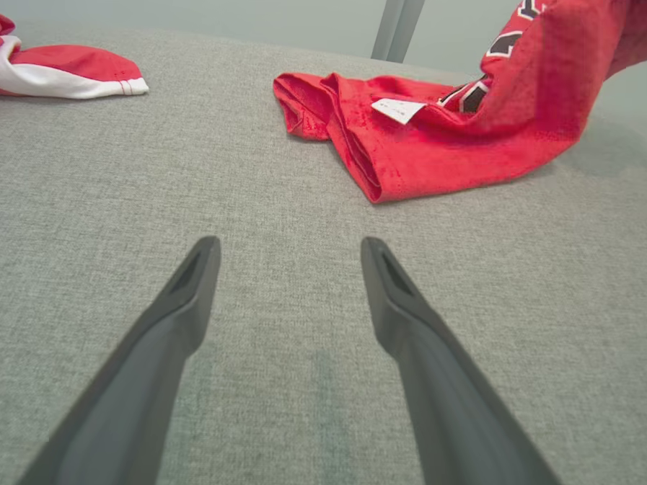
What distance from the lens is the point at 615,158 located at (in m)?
0.30

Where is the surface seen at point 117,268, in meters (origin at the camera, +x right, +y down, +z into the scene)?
(-0.086, 0.011, 0.139)

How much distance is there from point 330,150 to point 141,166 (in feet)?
0.37

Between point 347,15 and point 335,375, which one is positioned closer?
point 335,375

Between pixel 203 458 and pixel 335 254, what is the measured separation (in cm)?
9.7

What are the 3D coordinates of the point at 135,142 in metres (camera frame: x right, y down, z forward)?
(-0.107, -0.058, 0.189)

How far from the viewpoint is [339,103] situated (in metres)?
0.22

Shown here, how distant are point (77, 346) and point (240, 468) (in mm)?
72

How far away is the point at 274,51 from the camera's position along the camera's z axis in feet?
1.05

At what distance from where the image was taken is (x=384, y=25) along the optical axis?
2.078 ft

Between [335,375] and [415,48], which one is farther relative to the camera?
[415,48]

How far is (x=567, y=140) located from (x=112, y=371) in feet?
0.93

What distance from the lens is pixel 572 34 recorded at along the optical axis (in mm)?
205

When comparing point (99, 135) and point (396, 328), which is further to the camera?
point (99, 135)

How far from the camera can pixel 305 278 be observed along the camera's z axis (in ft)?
0.52

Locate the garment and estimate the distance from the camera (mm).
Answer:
(453, 146), 225 mm

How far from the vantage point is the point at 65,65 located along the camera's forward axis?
7.62 inches

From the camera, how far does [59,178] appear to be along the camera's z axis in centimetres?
16.1
